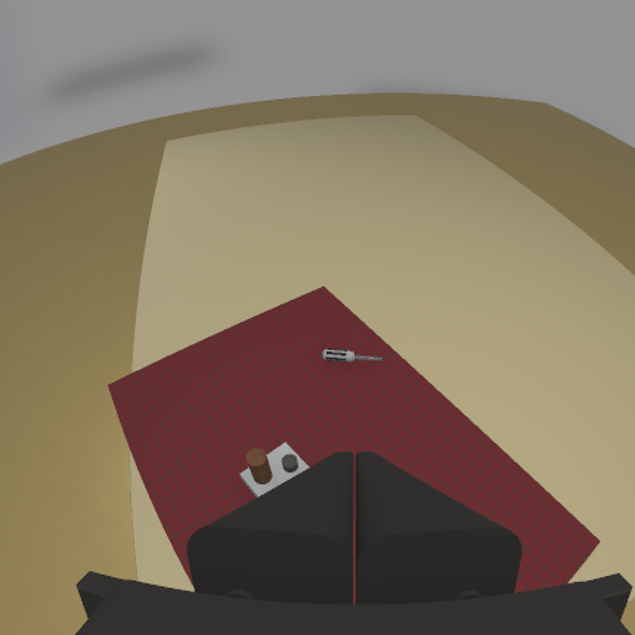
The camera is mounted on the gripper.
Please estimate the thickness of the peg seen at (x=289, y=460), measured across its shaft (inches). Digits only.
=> 0.6
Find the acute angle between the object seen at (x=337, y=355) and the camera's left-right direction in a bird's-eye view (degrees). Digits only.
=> 9
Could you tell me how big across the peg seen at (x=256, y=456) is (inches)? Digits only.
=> 0.8
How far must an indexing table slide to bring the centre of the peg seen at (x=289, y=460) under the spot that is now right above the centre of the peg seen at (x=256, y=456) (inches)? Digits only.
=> 1.2
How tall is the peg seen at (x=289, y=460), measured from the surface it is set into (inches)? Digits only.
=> 0.4
